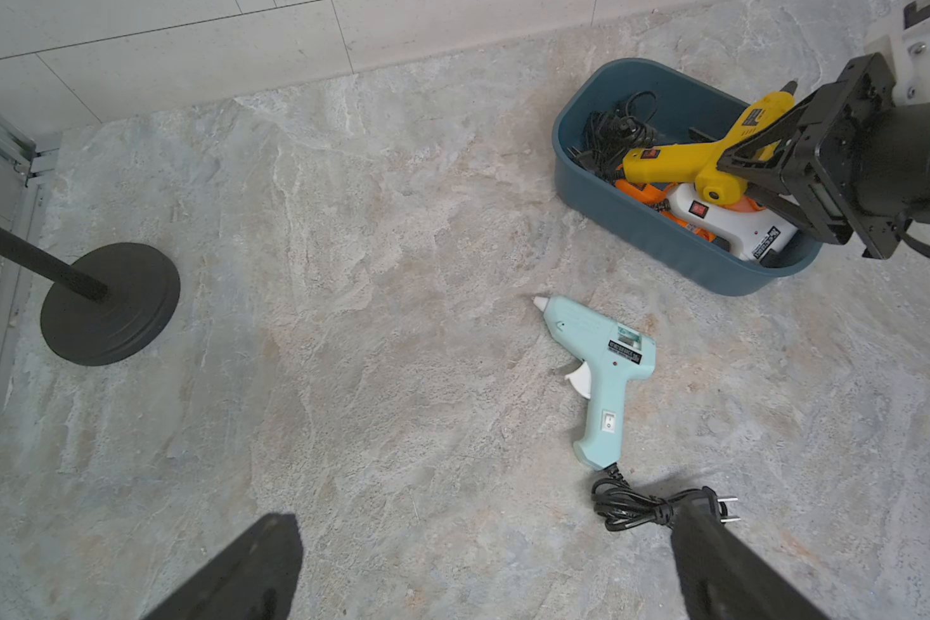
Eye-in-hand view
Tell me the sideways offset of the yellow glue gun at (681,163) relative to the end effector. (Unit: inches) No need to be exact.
Right by 7 in
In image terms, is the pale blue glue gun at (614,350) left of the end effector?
No
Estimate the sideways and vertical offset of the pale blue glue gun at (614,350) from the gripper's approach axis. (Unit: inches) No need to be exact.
Right by 4 in; down by 4 in
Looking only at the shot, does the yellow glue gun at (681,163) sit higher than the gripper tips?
Yes
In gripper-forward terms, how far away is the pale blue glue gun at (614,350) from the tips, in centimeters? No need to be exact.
22 cm
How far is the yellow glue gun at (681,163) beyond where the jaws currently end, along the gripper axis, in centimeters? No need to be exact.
32 cm
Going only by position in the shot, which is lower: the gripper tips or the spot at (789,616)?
The spot at (789,616)
